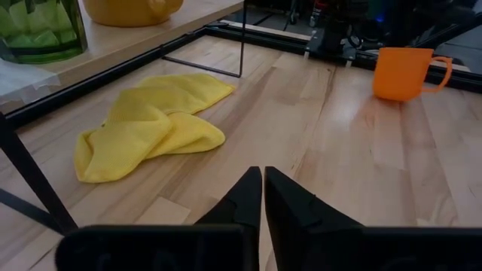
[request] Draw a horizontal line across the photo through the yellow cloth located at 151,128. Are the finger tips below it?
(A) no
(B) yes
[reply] (B) yes
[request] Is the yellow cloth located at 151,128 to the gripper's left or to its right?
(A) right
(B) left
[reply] (B) left
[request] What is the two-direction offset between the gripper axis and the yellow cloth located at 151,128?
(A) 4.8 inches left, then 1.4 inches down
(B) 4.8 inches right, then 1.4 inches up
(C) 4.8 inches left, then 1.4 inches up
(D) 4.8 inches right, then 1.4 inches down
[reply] (A) 4.8 inches left, then 1.4 inches down
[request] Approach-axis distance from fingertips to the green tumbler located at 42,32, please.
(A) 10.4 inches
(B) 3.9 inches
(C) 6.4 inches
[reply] (B) 3.9 inches
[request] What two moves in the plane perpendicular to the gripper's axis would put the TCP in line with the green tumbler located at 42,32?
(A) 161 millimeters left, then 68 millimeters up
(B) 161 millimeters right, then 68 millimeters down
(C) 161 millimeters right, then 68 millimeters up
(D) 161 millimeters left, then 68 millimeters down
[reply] (A) 161 millimeters left, then 68 millimeters up
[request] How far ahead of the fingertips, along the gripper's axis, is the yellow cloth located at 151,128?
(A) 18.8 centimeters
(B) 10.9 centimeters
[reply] (A) 18.8 centimeters
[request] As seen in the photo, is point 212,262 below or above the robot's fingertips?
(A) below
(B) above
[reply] (A) below
